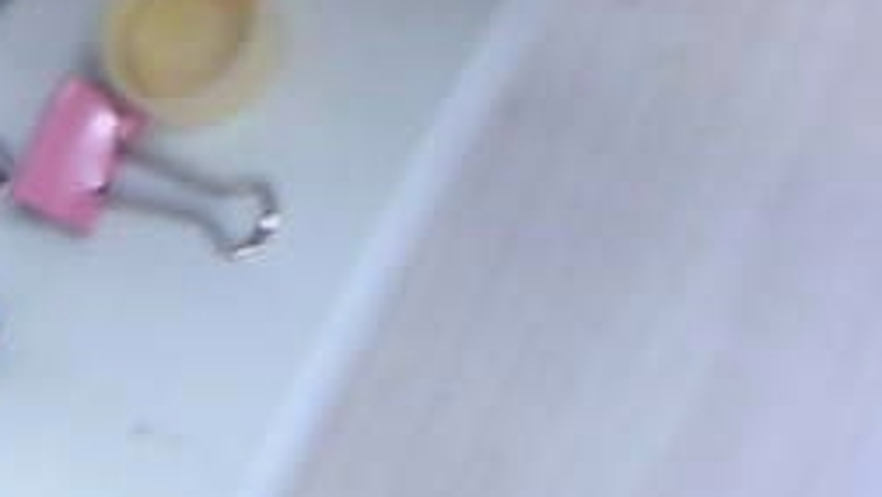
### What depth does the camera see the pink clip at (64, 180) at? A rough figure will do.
29 cm.

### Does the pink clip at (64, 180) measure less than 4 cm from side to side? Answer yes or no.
Yes.

